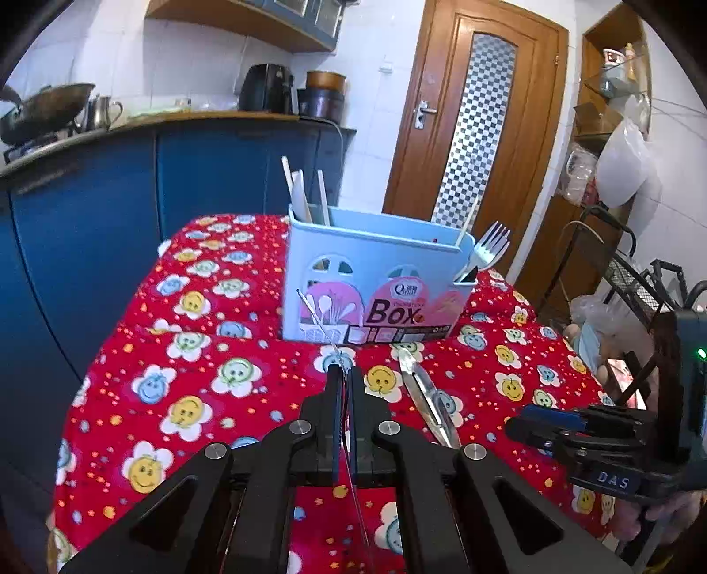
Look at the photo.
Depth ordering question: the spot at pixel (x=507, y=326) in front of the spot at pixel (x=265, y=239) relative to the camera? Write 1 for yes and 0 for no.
1
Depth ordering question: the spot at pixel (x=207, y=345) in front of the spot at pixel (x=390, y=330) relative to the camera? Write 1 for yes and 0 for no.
1
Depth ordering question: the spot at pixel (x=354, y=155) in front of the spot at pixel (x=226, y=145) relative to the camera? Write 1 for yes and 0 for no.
0
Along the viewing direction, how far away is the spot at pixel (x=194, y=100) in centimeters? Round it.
83 centimetres
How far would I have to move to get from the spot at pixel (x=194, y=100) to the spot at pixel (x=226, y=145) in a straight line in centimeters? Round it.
59 centimetres
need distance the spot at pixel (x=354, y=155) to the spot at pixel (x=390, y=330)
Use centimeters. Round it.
153 centimetres
